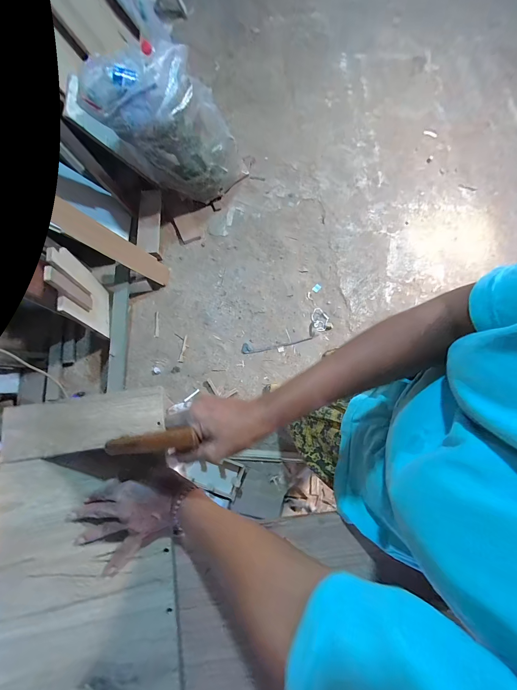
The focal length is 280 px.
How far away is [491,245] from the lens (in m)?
1.371

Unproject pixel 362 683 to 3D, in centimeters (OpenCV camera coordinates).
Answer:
(4.9, 16.1, 13.2)

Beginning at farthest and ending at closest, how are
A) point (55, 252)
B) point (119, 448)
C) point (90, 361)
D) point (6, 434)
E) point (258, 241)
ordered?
point (258, 241), point (90, 361), point (55, 252), point (6, 434), point (119, 448)

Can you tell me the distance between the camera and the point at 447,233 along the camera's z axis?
1.378m

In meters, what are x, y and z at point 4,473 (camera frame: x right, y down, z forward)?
(-0.346, 0.175, 0.376)

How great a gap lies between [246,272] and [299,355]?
470 millimetres

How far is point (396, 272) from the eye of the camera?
1.312m

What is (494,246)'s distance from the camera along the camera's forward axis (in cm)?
136.9

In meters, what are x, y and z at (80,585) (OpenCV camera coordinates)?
(-0.221, 0.299, 0.343)

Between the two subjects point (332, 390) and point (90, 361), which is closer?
point (332, 390)

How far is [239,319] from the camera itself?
1.259 m

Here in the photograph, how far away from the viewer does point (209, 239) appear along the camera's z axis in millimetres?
1369

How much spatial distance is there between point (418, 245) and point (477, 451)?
4.751 feet

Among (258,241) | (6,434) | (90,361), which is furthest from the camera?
(258,241)

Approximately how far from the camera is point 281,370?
1193 millimetres

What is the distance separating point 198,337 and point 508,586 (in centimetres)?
118.0

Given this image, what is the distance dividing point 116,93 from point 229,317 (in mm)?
858

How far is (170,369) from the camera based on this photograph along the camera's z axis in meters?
1.197

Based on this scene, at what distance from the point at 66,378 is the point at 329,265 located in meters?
1.271

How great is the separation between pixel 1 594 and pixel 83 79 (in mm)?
1314

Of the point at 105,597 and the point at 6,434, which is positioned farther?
the point at 6,434

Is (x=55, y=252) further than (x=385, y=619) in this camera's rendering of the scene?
Yes

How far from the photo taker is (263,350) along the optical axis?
4.002ft
